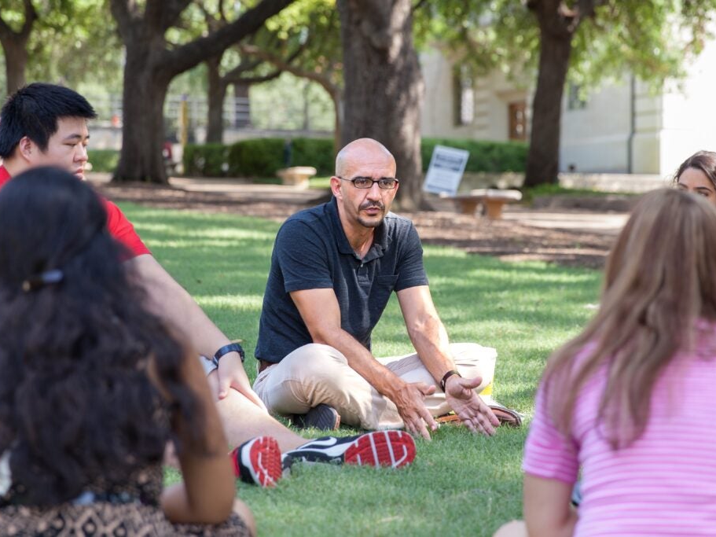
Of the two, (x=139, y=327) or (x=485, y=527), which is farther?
(x=485, y=527)

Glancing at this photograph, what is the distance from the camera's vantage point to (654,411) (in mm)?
2238

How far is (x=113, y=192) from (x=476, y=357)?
16.0m

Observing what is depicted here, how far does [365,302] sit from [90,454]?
10.2 feet

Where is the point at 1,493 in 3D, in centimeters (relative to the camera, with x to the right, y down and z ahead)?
(-73, 46, 221)

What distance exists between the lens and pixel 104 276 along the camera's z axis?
2098mm

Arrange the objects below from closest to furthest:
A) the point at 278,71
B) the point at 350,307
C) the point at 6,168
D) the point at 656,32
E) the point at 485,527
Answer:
the point at 485,527 < the point at 6,168 < the point at 350,307 < the point at 656,32 < the point at 278,71

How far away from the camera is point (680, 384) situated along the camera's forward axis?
224cm

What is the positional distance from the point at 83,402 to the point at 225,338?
2.00 meters

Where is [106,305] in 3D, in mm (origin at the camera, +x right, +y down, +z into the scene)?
(-481, 71, 2082)

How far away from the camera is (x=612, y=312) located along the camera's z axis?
226 centimetres

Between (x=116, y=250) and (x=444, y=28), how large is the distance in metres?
27.3

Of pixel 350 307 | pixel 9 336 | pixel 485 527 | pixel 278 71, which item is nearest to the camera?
pixel 9 336

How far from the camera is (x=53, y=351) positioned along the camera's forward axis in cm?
204

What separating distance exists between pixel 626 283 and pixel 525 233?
45.8ft

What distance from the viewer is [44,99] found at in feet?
14.2

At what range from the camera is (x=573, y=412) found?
2.31 m

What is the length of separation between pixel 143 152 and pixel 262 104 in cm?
3463

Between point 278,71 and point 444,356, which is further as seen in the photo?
point 278,71

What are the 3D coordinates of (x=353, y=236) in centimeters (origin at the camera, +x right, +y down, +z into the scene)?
(-2, -15, 508)

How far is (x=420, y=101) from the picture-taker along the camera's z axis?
54.2 feet

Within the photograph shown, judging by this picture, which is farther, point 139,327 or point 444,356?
point 444,356

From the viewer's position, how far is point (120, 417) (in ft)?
6.87
